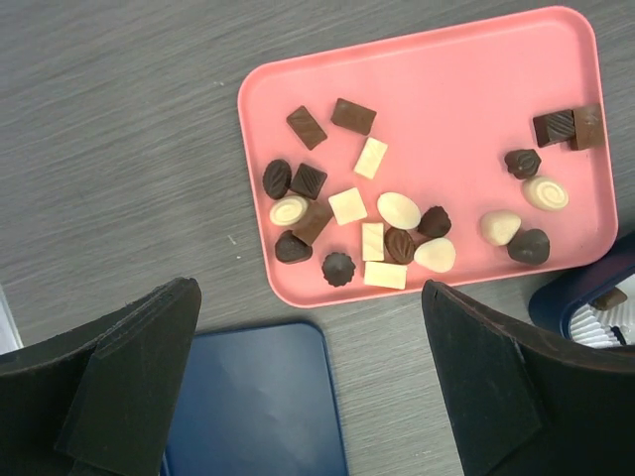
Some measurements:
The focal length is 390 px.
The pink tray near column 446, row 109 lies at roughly 0.342 metres from the camera.
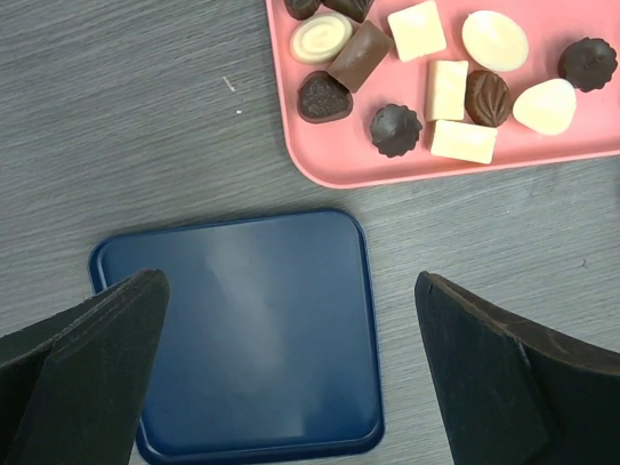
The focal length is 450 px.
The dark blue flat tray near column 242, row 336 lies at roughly 0.317 metres from the camera.
